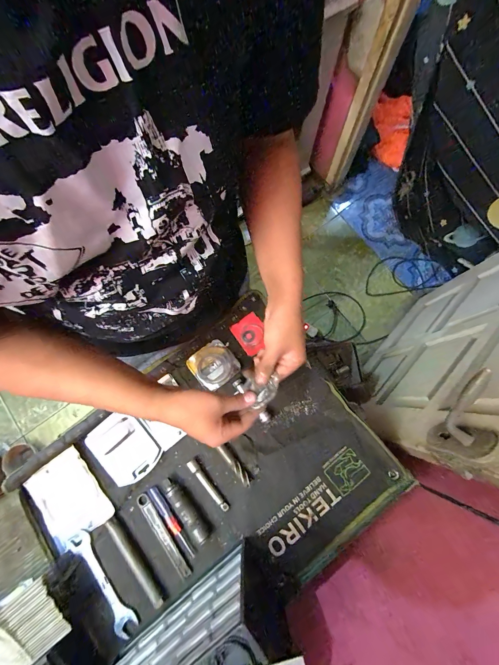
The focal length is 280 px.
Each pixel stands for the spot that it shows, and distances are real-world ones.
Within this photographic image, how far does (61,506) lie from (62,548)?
0.074m

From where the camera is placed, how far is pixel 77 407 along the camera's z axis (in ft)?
4.385

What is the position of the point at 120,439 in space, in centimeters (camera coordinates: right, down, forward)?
(-26.3, 21.9, 57.5)

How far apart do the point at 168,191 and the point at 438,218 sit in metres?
1.484

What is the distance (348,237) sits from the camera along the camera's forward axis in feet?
4.977

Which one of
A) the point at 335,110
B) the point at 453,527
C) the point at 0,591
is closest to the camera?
the point at 453,527

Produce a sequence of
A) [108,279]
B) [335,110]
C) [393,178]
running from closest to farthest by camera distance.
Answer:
[108,279]
[335,110]
[393,178]

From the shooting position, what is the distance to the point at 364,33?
3.057 feet

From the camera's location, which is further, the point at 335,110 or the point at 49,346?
the point at 335,110

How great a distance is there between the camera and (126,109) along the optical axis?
18.5 cm

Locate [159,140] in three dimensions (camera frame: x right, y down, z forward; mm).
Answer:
(-67, -142, 208)

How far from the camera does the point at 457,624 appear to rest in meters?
0.344

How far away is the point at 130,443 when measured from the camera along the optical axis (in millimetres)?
574

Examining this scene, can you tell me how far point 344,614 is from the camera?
1.429ft

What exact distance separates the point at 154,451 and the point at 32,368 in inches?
12.96

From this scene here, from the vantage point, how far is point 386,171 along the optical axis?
150.0 cm

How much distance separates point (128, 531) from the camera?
550mm

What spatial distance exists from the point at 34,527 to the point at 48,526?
26 mm

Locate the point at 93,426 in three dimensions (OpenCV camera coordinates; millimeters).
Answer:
(-323, 194, 584)

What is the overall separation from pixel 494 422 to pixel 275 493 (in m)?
0.394

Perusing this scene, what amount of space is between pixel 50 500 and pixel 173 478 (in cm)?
25.2

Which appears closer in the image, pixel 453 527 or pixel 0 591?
pixel 453 527

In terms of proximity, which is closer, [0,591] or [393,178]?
[0,591]
